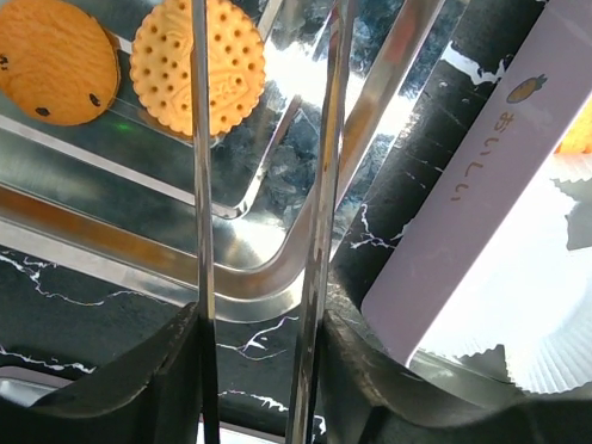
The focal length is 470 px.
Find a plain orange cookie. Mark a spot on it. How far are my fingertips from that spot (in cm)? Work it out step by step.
Where the fingertips would meet: pixel (265, 317), depth ≈ 14.9 cm
Plain orange cookie: pixel (50, 55), depth ≈ 15.9 cm
Forward = object depth - fingertip depth = 15.9 - 14.9 = 1.0 cm
Right of the fingertips ≈ -7.4 cm
Down from the fingertips ≈ -8.9 cm
Distance = sqrt(forward^2 + right^2 + down^2) = sqrt(1.0^2 + (-7.4)^2 + (-8.9)^2) = 11.6 cm
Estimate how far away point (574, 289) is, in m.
0.235
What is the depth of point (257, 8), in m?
0.172
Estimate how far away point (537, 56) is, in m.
0.181
